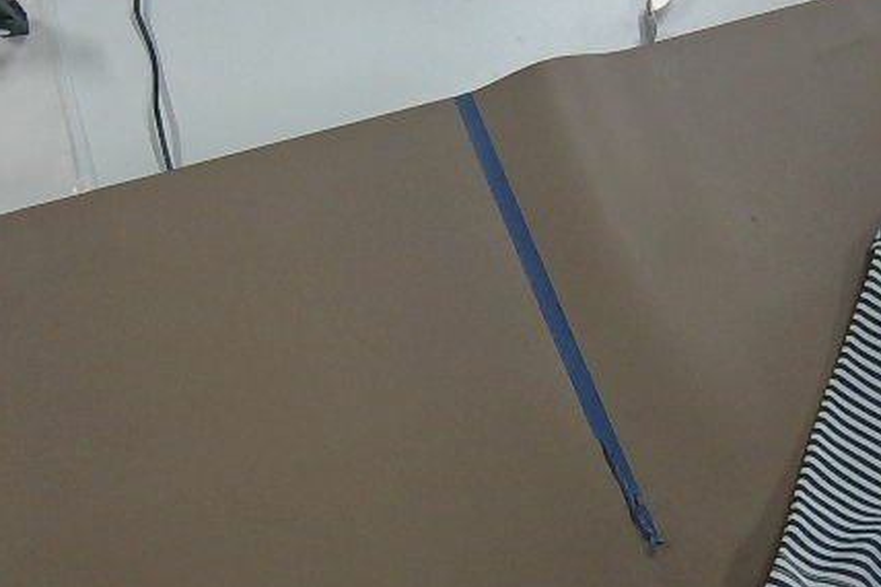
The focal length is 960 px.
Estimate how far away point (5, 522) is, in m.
0.424
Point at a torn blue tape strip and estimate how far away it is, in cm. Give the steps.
Location: (474, 122)
Opposite edges: (461, 96), (653, 546)
Size in the image = sqrt((653 - 461)**2 + (546 - 96)**2) = 489 px
Physical size ~ 25.0 cm
Depth = focal length * physical size / size in the image = 960 * 25.0 / 489 = 49.1 cm
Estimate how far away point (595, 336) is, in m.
0.471
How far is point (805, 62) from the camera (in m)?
0.537
